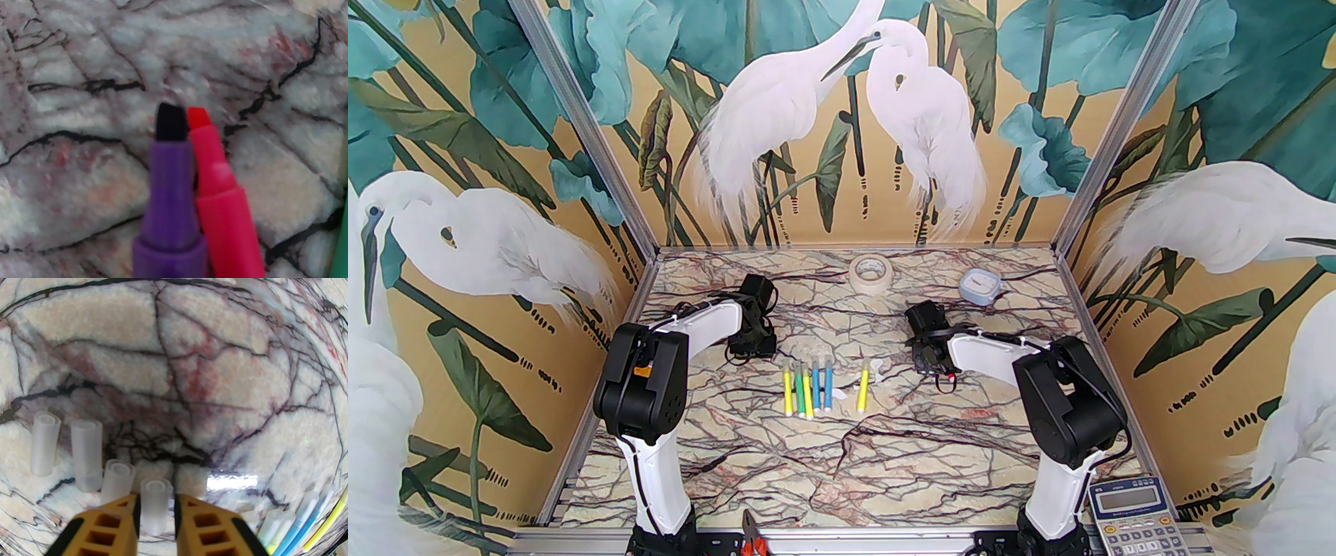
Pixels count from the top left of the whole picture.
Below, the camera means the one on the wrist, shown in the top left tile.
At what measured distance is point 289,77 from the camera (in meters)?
0.107

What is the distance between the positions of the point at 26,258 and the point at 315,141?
0.347 feet

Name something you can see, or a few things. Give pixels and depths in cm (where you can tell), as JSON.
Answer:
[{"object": "uncapped purple marker", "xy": [170, 231]}, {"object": "pink marker", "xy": [230, 231], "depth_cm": 8.5}]

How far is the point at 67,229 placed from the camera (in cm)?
9.3

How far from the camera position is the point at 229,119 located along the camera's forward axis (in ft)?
0.336

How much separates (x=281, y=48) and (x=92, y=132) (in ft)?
0.235

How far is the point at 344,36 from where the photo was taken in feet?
0.367

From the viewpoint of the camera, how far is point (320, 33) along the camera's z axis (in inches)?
4.35

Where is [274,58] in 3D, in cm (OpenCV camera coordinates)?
(3.5, -2.9, 10.7)

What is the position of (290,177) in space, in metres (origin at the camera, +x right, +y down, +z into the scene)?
(0.039, 0.013, 0.103)

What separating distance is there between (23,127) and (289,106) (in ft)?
0.292

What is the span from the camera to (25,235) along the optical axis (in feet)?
0.301

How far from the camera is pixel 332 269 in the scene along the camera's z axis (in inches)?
3.79

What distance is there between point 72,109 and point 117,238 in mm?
42

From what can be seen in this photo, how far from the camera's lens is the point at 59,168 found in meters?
0.095
